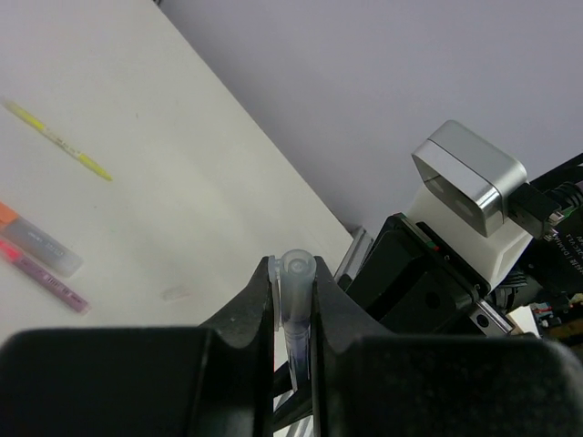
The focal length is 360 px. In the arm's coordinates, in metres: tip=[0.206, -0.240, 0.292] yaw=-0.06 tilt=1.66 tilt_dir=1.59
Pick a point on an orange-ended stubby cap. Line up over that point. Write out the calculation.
Orange-ended stubby cap: at (9, 214)
Spot straight below the gripper: (74, 427)
Offset right in the picture ≈ -0.132 m
Offset up in the picture ≈ 0.151 m
Picture right, in the arm's axes = (cos(yaw), sin(yaw)) = (cos(-0.06), sin(-0.06)) = (0.998, -0.060)
Picture up, in the arm's axes = (-sin(yaw), cos(yaw)) = (0.060, 0.998)
Move = offset right × picture right + offset up × picture up = -0.132 × (0.998, -0.060) + 0.151 × (0.060, 0.998) = (-0.123, 0.159) m
Target = tip + move = (0.206, -0.240) + (-0.123, 0.159) = (0.083, -0.081) m
Length of the move = √((-0.123)² + 0.159²) = 0.201 m
Lined up before the move (within 0.02 m)? 0.201 ≥ 0.02, so no
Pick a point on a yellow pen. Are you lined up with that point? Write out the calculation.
Yellow pen: at (27, 117)
Spot straight below the gripper: (74, 427)
Offset right in the picture ≈ -0.184 m
Offset up in the picture ≈ 0.291 m
Picture right, in the arm's axes = (cos(yaw), sin(yaw)) = (cos(-0.06), sin(-0.06)) = (0.998, -0.060)
Picture up, in the arm's axes = (-sin(yaw), cos(yaw)) = (0.060, 0.998)
Move = offset right × picture right + offset up × picture up = -0.184 × (0.998, -0.060) + 0.291 × (0.060, 0.998) = (-0.166, 0.301) m
Target = tip + move = (0.206, -0.240) + (-0.166, 0.301) = (0.040, 0.061) m
Length of the move = √((-0.166)² + 0.301²) = 0.344 m
Lined up (within 0.02 m)? 0.344 ≥ 0.02, so no
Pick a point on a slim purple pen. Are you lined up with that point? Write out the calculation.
Slim purple pen: at (15, 257)
Spot straight below the gripper: (74, 427)
Offset right in the picture ≈ -0.108 m
Offset up in the picture ≈ 0.119 m
Picture right, in the arm's axes = (cos(yaw), sin(yaw)) = (cos(-0.06), sin(-0.06)) = (0.998, -0.060)
Picture up, in the arm's axes = (-sin(yaw), cos(yaw)) = (0.060, 0.998)
Move = offset right × picture right + offset up × picture up = -0.108 × (0.998, -0.060) + 0.119 × (0.060, 0.998) = (-0.101, 0.125) m
Target = tip + move = (0.206, -0.240) + (-0.101, 0.125) = (0.105, -0.115) m
Length of the move = √((-0.101)² + 0.125²) = 0.161 m
Lined up (within 0.02 m)? 0.161 ≥ 0.02, so no
